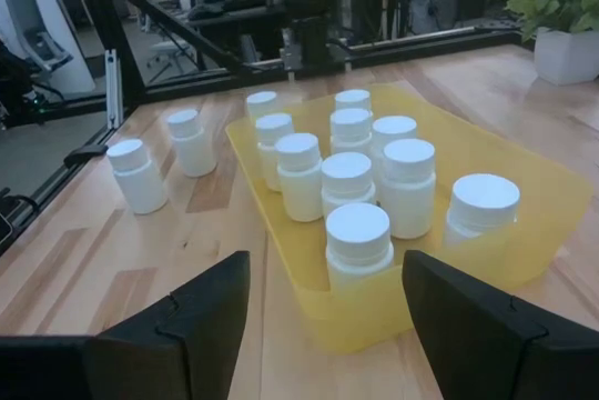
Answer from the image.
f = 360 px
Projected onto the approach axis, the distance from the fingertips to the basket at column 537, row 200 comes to 129 millimetres.
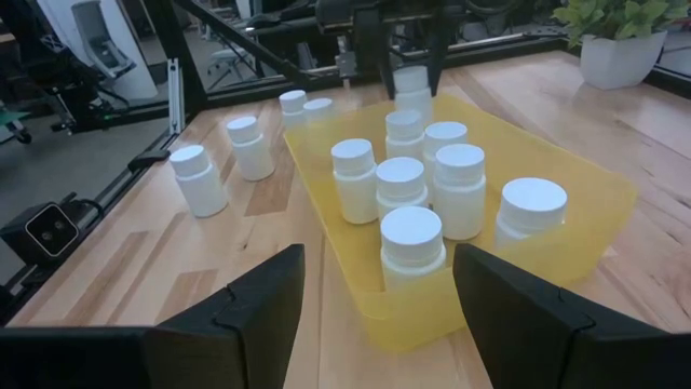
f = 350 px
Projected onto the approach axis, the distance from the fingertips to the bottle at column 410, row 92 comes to 274 millimetres.
